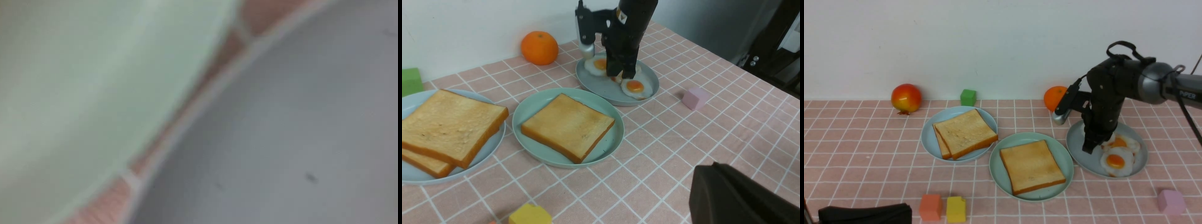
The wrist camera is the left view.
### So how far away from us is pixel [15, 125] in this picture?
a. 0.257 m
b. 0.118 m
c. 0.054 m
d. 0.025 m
b. 0.118 m

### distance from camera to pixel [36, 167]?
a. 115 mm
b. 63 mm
a. 115 mm

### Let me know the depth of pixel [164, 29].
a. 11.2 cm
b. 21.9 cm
a. 11.2 cm

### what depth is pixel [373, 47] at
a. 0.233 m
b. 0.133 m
b. 0.133 m

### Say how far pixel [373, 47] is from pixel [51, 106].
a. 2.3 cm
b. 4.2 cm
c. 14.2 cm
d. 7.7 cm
d. 7.7 cm

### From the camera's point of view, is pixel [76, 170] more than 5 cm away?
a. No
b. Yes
b. Yes

